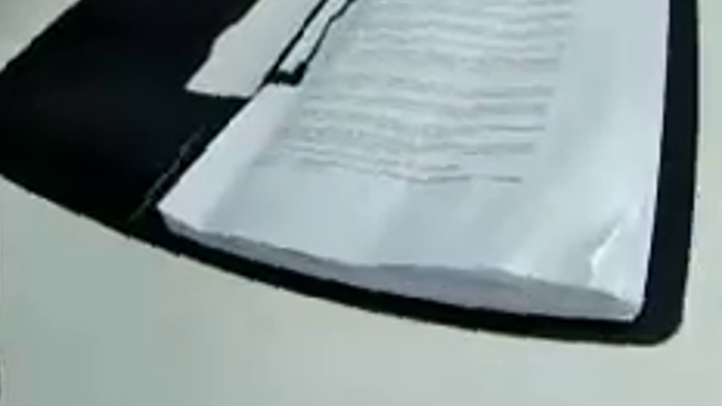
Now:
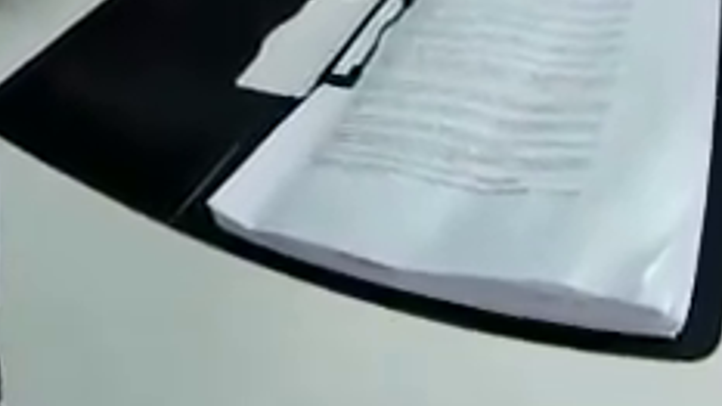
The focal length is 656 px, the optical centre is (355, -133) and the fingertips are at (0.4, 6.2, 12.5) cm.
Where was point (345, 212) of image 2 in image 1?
[292, 209]
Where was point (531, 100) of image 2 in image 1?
[476, 87]
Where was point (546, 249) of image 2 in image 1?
[493, 236]
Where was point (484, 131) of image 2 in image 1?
[429, 121]
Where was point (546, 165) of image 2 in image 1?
[491, 152]
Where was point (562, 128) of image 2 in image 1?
[507, 114]
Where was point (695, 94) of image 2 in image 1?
[643, 72]
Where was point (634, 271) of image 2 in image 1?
[582, 255]
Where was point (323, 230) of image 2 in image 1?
[271, 228]
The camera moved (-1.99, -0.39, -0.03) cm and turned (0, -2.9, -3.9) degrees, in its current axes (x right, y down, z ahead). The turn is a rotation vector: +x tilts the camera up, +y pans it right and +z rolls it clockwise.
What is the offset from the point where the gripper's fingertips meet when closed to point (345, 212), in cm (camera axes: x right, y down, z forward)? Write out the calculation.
In image 1: (292, 209)
Lens distortion: too large to triangulate
Depth ≈ 26.0 cm
Right of the camera ≈ -0.5 cm
Down from the camera ≈ 15.2 cm
From the fingertips = (right, down, depth) - fingertips = (-0.5, 15.2, 26.0) - (0.4, 6.2, 12.5) = (-0.9, 9.0, 13.5) cm
If I closed now, would that point be between the fingertips? no
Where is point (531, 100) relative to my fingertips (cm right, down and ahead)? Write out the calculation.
In image 1: (476, 87)
Lens distortion: too large to triangulate
Depth ≈ 30.0 cm
Right of the camera ≈ 8.6 cm
Down from the camera ≈ 11.5 cm
From the fingertips = (right, down, depth) - fingertips = (8.6, 11.5, 30.0) - (0.4, 6.2, 12.5) = (8.2, 5.3, 17.5) cm
If I closed now, would that point be between the fingertips? no
